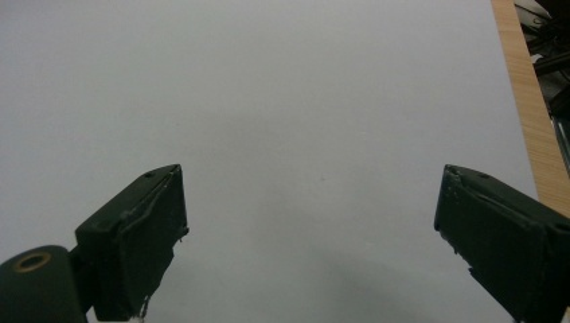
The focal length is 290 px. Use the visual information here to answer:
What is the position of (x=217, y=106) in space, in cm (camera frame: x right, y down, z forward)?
(-4.2, -3.4, 18.4)

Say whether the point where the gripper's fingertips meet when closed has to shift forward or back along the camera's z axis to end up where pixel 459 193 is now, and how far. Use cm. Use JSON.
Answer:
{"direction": "back", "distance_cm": 3.2}

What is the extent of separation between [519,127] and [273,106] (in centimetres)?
15.9

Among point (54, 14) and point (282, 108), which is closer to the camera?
point (282, 108)

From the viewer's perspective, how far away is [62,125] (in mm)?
170

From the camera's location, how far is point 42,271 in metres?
0.06

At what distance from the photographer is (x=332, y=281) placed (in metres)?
0.13

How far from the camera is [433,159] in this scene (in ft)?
0.56

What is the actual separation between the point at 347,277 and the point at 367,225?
0.03 metres

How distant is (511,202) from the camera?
0.222 ft

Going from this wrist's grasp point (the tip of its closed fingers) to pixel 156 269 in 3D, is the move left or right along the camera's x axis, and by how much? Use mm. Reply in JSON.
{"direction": "left", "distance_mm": 43}

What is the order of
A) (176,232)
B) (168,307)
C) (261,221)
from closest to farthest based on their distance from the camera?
1. (176,232)
2. (168,307)
3. (261,221)

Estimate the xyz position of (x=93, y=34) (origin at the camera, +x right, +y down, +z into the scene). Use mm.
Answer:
(-145, -96, 219)

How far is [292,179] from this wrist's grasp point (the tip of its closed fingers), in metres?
0.05

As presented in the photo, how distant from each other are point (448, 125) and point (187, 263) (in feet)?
0.56

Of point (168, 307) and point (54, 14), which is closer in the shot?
point (168, 307)

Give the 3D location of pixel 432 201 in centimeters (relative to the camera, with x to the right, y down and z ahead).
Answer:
(7.9, 2.1, 15.6)

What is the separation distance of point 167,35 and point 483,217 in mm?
231

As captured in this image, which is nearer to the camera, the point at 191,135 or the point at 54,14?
the point at 191,135

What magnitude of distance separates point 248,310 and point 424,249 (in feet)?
0.29

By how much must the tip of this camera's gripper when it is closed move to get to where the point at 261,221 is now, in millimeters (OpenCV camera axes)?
(-20, 23, 33)

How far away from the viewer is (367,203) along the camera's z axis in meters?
0.15

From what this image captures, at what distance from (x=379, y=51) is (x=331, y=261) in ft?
0.54

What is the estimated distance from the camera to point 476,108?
194 millimetres

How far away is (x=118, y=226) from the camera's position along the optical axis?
0.06 m

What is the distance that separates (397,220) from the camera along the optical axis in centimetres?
15.0

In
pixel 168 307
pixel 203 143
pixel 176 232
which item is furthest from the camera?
pixel 203 143
